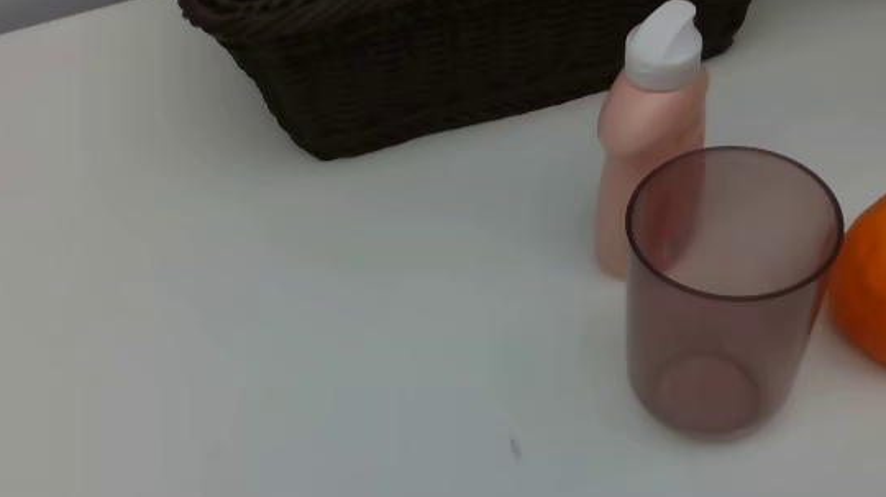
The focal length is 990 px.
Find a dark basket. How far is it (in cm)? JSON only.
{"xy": [368, 58], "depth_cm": 45.8}
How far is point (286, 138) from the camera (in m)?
0.52
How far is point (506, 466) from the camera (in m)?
0.40
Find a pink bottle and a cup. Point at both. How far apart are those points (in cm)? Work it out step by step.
Pink bottle: pixel (653, 115), depth ≈ 38.5 cm
Cup: pixel (734, 228), depth ≈ 37.8 cm
Gap across the image ≈ 5.3 cm
Depth gap = 38.5 − 37.8 = 0.7 cm
Total distance = √(gap across the image² + depth gap²) = √(5.3² + 0.7²) = 5.3 cm
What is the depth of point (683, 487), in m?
0.39
